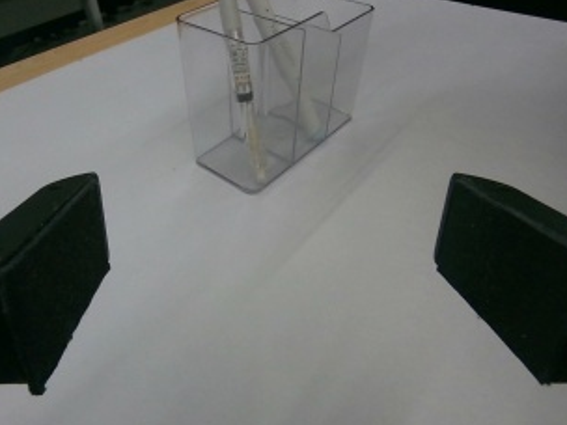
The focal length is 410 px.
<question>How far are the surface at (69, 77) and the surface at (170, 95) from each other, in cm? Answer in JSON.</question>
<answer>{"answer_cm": 11.4}</answer>
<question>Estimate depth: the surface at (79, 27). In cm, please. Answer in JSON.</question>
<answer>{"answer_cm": 181.6}</answer>
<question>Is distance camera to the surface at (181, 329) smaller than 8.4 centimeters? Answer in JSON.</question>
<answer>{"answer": false}</answer>
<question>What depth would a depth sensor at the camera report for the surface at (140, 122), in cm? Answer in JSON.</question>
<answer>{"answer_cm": 32.9}</answer>
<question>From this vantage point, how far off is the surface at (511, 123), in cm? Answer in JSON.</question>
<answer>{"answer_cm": 34.2}</answer>
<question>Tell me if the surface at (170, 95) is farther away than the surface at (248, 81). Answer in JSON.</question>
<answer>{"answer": true}</answer>
